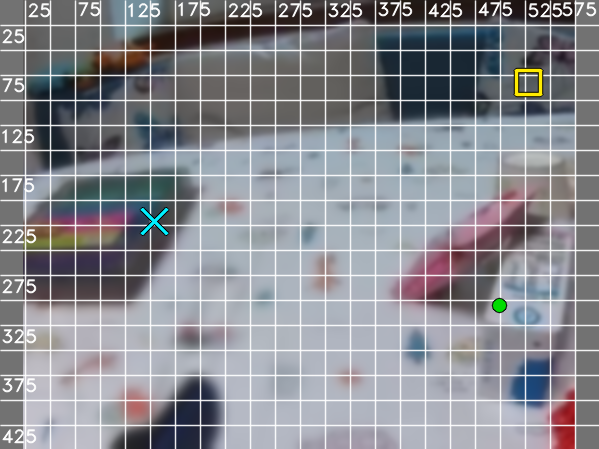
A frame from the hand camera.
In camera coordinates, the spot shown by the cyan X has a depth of 47.4 cm.
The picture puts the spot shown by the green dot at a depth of 22.9 cm.
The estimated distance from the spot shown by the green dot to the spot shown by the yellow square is 115.2 cm.
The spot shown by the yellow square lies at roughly 116.5 cm from the camera.
